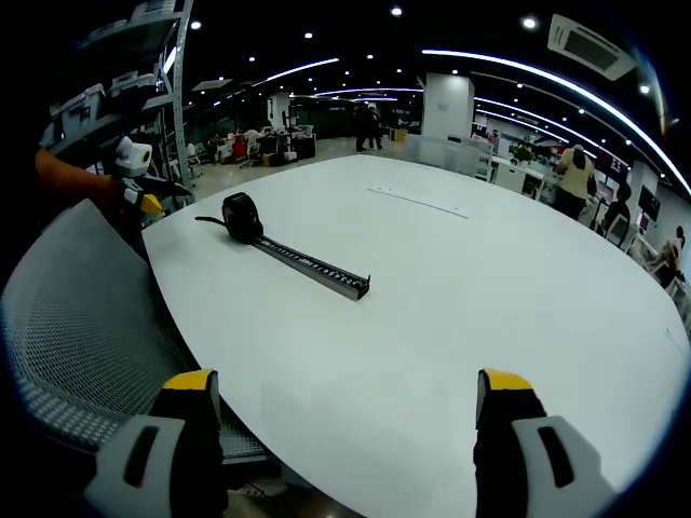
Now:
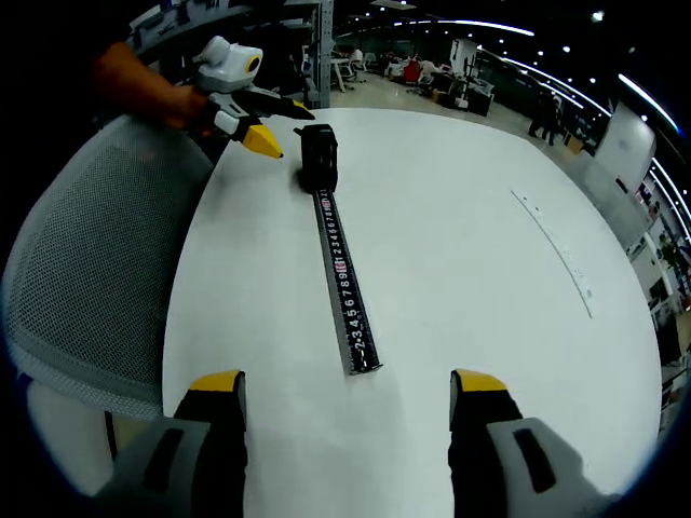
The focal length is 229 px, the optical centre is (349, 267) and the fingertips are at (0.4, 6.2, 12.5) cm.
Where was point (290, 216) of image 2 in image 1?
[245, 261]
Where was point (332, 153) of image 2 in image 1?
[254, 211]
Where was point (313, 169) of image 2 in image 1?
[242, 227]
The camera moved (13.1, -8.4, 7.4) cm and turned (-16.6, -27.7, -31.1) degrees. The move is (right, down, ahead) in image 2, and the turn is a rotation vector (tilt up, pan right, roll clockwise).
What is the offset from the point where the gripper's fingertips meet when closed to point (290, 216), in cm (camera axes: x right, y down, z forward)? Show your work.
In image 1: (245, 261)
Lens distortion: small
With the camera's turn undone = (245, 261) rotated by (16.6, 27.7, 31.1) degrees = (390, 173)
Parallax in x = 390 − 290 = 100 px
Pixels from centre = 390 − 349 = 41 px
Depth = (focal length × move right − pixels from centre × move ahead) / parallax = (229 × 13.1 − 41 × 7.4) / 100 = (2999.9 − 303.4) / 100 = 2696.5 / 100 = 27.0 cm
Right of the camera ≈ -7.2 cm
Down from the camera ≈ -6.3 cm
Offset = (right, down, depth) − fingertips = (-7.2, -6.3, 27.0) − (0.4, 6.2, 12.5) = (-7.6, -12.5, 14.5) cm
Would closing now pinch that exact spot? no
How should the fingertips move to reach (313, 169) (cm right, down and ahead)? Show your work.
In image 1: (242, 227)
Lens distortion: small
With the camera's turn undone = (242, 227) rotated by (16.6, 27.7, 31.1) degrees = (405, 137)
Parallax in x = 405 − 313 = 92 px
Pixels from centre = 405 − 349 = 56 px
Depth = (focal length × move right − pixels from centre × move ahead) / parallax = (229 × 13.1 − 56 × 7.4) / 92 = (2999.9 − 414.4) / 92 = 2585.5 / 92 = 28.1 cm
Right of the camera ≈ -4.8 cm
Down from the camera ≈ -13.0 cm
Offset = (right, down, depth) − fingertips = (-4.8, -13.0, 28.1) − (0.4, 6.2, 12.5) = (-5.2, -19.2, 15.6) cm
Would closing now pinch that exact spot? no
